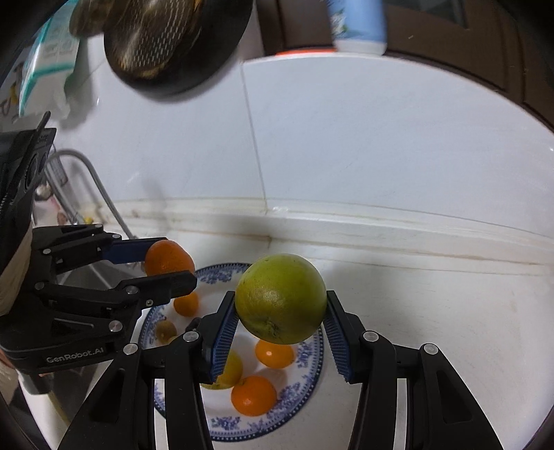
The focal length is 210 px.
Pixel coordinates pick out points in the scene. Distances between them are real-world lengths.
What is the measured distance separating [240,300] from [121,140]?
369mm

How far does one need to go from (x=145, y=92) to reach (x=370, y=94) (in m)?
0.270

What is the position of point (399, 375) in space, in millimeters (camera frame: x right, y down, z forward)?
(46, 53, 61)

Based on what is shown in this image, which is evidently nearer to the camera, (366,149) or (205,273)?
(366,149)

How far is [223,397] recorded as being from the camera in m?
0.163

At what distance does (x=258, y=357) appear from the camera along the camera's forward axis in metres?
0.179

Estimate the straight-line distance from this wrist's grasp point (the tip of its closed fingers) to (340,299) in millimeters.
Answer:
134

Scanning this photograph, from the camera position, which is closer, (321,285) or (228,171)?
(321,285)

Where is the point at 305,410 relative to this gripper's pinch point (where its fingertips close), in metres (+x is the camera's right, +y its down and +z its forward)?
(0.023, 0.125, 0.023)

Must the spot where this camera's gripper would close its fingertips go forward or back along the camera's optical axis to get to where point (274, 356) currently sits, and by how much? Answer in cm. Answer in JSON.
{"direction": "forward", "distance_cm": 4.5}

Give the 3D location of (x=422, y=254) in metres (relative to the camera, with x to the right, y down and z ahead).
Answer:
(0.207, 0.024, 0.261)

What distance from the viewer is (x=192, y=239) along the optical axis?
35.1 cm

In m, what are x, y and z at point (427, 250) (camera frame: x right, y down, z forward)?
(0.212, 0.017, 0.254)

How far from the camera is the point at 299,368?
176 millimetres

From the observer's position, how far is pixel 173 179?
1.009 feet

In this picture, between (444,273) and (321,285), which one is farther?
(444,273)

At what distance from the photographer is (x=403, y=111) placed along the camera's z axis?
163 millimetres

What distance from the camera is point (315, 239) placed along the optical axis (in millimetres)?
302

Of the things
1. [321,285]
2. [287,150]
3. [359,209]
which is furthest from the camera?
[359,209]

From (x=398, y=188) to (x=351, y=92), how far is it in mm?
126

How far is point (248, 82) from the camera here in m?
0.184

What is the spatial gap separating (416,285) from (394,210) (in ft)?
0.335

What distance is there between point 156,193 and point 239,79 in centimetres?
26.1

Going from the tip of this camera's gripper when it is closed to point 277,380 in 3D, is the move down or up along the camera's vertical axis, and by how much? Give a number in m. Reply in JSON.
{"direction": "down", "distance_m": 0.099}

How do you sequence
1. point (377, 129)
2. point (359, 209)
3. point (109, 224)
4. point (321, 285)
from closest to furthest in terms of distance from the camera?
point (321, 285)
point (377, 129)
point (359, 209)
point (109, 224)

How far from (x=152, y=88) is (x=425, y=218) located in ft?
1.275

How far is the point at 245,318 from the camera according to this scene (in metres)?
0.101
